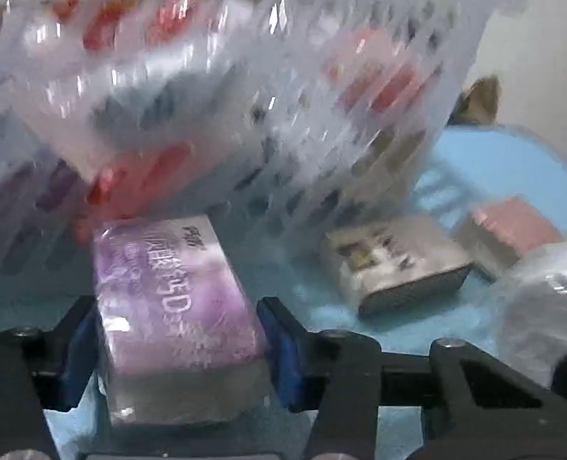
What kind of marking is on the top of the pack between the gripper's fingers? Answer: It has pale printed lettering on a purple background.
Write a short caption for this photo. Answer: A dark gripper reaches around a small pack on a blue surface, beside a white perforated basket.
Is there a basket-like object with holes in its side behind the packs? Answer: Yes, there is.
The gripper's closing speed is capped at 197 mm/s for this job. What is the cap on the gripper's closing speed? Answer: 197 mm/s
Please report the distance between the lens and the point seen at (388, 264). (in m) Answer: 0.206 m
